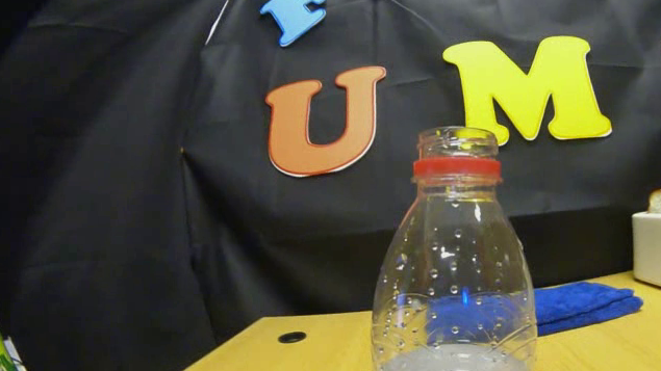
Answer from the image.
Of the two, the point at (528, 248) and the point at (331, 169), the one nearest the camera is the point at (528, 248).
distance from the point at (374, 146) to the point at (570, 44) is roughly 21 in
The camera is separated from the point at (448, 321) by 3 in.
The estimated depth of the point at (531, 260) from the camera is 21 in.
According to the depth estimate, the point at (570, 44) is 22 in from the camera.
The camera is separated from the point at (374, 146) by 27 in.
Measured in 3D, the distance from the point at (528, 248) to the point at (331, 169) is 17 in.
